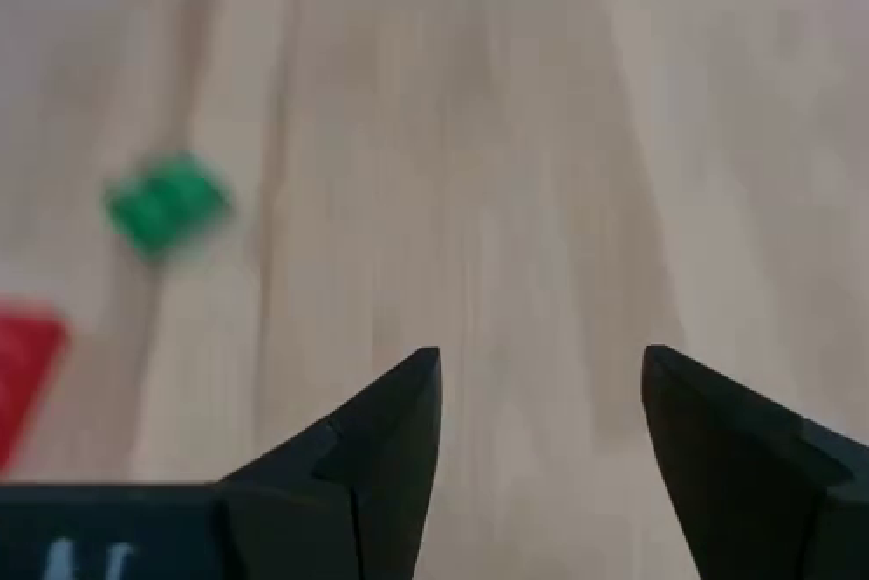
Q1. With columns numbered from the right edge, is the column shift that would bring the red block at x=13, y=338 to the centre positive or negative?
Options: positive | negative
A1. negative

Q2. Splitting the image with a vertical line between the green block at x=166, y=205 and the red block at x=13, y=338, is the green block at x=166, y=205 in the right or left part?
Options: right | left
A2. right

